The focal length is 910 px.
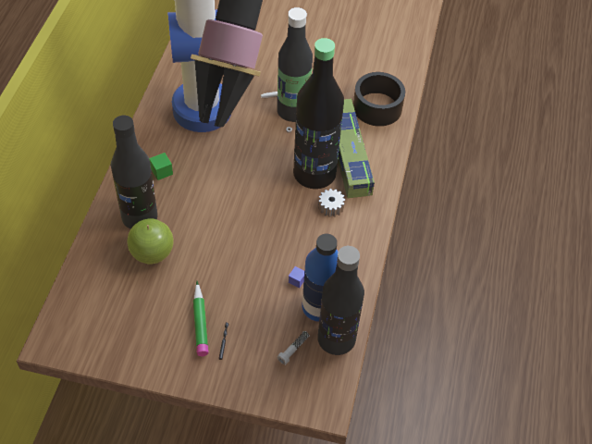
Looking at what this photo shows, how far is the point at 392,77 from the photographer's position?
1.678 metres

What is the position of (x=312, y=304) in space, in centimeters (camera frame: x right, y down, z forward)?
(2.5, 12.7, 138.9)

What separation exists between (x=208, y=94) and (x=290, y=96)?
0.461 m

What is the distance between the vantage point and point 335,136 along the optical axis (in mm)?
1483

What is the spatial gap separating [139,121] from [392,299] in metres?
0.867

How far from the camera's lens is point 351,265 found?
3.990 ft

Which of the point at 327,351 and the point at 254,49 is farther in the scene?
the point at 327,351

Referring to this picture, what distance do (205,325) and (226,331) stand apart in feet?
0.108

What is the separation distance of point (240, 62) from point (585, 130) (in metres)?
1.717

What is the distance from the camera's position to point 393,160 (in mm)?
1623

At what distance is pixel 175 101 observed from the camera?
5.382 ft

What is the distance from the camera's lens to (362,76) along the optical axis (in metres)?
1.677

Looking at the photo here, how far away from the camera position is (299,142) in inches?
59.22

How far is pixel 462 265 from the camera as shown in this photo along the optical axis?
7.557 feet

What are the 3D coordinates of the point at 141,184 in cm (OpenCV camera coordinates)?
(-24.0, -5.8, 142.5)

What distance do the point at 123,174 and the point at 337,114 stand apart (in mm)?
346

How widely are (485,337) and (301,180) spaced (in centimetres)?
83.4

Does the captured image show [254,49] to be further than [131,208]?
No

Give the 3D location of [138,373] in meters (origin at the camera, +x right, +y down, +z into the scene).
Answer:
(-0.235, 0.225, 1.362)

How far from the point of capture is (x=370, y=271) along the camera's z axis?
4.861ft
